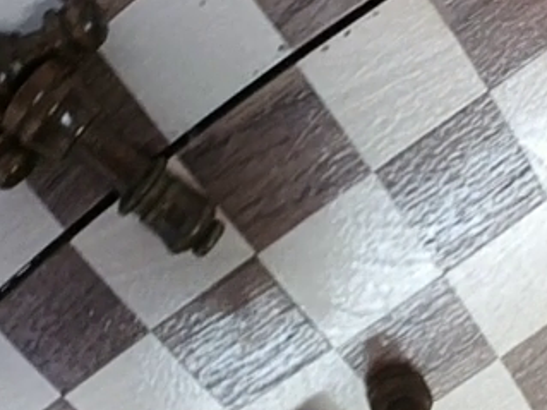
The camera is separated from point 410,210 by 12.6 cm.
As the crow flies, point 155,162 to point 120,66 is 2.2 cm.
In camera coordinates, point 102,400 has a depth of 13.5 cm.
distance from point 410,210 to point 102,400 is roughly 8.7 cm
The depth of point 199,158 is 12.1 cm.
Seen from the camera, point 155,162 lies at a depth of 11.2 cm.
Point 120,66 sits 11.5 cm from the camera.
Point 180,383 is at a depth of 13.5 cm.
